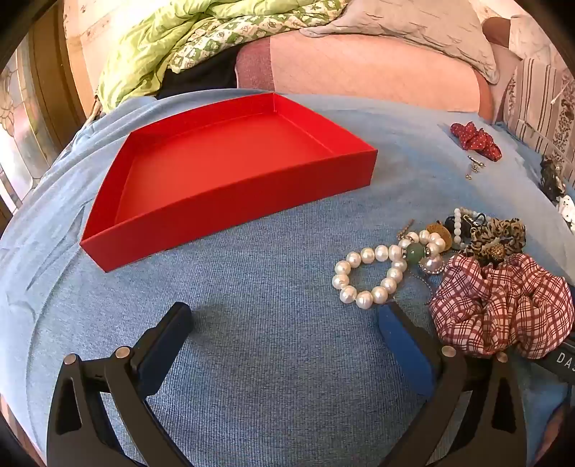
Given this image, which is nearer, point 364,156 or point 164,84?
point 364,156

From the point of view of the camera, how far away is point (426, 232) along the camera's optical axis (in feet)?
0.407

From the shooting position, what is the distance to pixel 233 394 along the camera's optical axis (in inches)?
3.17

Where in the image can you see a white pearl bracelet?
(370, 275)

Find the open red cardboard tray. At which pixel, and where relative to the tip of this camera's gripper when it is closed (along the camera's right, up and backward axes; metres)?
(229, 168), offset (-0.054, 0.104, -0.070)

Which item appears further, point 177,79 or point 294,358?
point 177,79

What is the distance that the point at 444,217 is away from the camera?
14.9cm

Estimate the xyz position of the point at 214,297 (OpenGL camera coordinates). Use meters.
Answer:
(-0.040, -0.032, -0.116)

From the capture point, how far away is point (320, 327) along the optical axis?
0.336 feet

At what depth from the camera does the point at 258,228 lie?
150mm

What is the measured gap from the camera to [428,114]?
347 millimetres

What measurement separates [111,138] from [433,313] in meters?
0.552

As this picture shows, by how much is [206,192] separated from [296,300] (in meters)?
0.081

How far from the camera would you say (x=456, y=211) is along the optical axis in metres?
0.136

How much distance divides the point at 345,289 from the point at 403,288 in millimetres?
37

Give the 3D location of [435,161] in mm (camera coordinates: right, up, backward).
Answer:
(181, 95, -210)

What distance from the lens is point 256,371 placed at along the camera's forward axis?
89 millimetres

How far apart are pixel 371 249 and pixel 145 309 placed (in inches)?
5.52

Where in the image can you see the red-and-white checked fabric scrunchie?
(499, 309)

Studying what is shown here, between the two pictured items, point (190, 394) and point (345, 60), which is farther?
point (345, 60)
